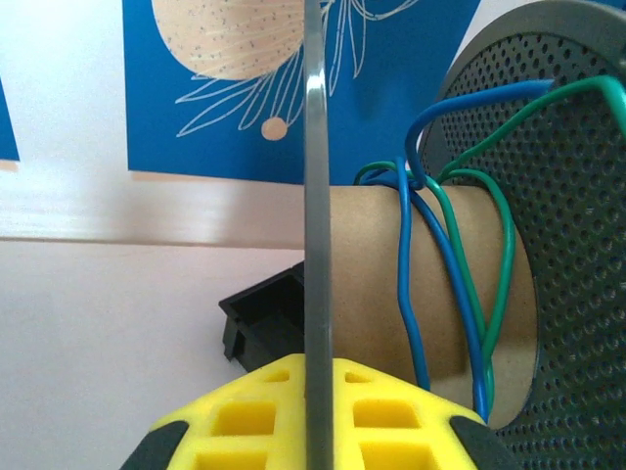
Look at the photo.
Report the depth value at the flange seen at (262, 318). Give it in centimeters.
around 54.3 centimeters
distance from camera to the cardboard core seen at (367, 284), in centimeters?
around 10.6 centimeters
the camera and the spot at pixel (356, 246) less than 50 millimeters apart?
no
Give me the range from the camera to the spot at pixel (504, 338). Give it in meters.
around 0.109 meters
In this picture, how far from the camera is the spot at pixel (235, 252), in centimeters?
around 64.1 centimeters
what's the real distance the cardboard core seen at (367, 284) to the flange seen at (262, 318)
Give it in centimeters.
around 45.7 centimeters
